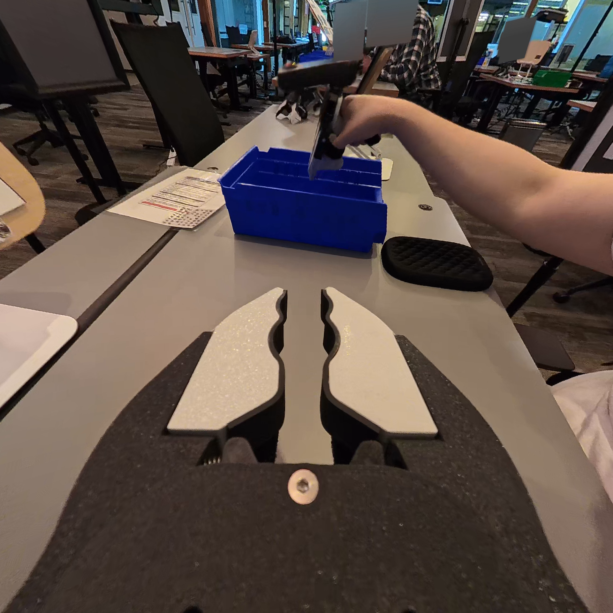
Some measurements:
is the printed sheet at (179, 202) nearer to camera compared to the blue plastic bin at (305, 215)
No

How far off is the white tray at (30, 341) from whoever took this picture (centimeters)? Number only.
30

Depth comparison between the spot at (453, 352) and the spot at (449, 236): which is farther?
spot at (449, 236)

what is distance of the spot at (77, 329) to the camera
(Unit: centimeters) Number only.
33

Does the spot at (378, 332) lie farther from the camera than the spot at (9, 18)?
No

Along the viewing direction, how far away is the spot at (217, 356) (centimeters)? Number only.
8

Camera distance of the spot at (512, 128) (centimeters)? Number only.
316

